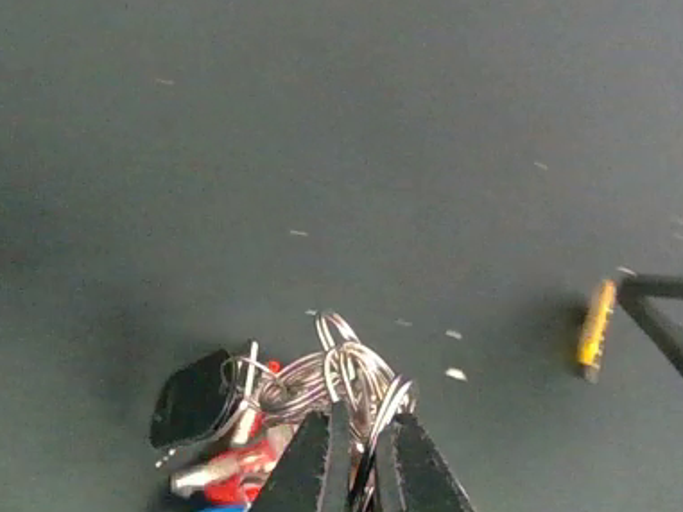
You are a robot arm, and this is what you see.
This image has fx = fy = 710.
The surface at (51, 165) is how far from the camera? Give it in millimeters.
222

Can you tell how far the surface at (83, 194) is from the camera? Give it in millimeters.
227

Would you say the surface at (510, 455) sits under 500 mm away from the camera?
Yes

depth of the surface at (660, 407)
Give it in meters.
0.423

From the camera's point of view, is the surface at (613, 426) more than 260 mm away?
Yes

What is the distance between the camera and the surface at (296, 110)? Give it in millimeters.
295

